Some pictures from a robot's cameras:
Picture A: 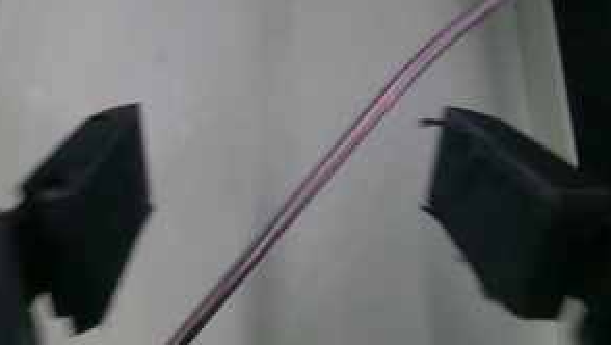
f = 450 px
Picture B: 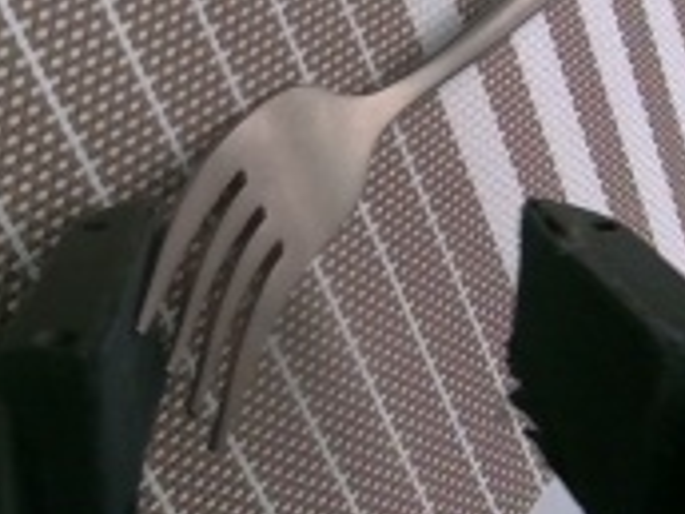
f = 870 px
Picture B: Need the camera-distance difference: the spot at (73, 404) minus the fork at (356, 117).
-6.3 cm
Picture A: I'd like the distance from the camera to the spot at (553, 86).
20.8 cm
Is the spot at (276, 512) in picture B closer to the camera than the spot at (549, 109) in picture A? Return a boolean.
True
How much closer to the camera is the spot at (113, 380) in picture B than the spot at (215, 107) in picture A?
13.0 cm
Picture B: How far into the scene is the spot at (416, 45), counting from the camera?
14.0 cm
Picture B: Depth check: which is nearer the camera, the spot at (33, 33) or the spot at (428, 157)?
The spot at (33, 33)
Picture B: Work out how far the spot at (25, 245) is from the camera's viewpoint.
9.9 cm
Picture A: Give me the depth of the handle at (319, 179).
19.4 cm
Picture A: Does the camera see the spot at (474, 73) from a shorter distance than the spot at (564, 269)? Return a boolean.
False
